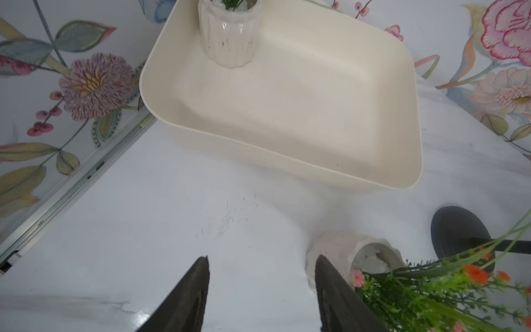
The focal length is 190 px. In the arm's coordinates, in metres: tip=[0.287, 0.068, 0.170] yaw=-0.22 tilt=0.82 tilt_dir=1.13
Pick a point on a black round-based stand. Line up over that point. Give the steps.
Black round-based stand: pixel (460, 232)
Spot straight below the gripper: (235, 243)
Offset right in the image ~ 0.365 m
Offset up in the image ~ 0.012 m
Image right, in the arm's axes = (cos(yaw), sin(yaw)) = (cos(-0.22), sin(-0.22)) = (0.976, -0.218)
Image up, in the arm's axes = (-sin(yaw), cos(yaw)) = (0.218, 0.976)
Move = offset right * image right + offset up * image up = 0.365 * (0.976, -0.218) + 0.012 * (0.218, 0.976) = (0.359, -0.068) m
Goal = tip + move = (0.287, 0.068) + (0.359, -0.068) = (0.646, 0.000) m
Distance to move = sqrt(0.359**2 + (-0.068)**2) = 0.365 m
Lined up before the move (within 0.02 m)? 0.365 >= 0.02, so no
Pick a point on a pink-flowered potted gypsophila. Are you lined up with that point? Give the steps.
Pink-flowered potted gypsophila: pixel (432, 296)
Spot straight below the gripper: (235, 243)
Offset right in the image ~ 0.137 m
Offset up in the image ~ -0.028 m
Image right, in the arm's axes = (cos(yaw), sin(yaw)) = (cos(-0.22), sin(-0.22)) = (0.976, -0.218)
Image up, in the arm's axes = (-sin(yaw), cos(yaw)) = (0.218, 0.976)
Move = offset right * image right + offset up * image up = 0.137 * (0.976, -0.218) + (-0.028) * (0.218, 0.976) = (0.128, -0.057) m
Goal = tip + move = (0.287, 0.068) + (0.128, -0.057) = (0.415, 0.011) m
Distance to move = sqrt(0.128**2 + (-0.057)**2) = 0.140 m
Lined up (within 0.02 m)? 0.140 >= 0.02, so no
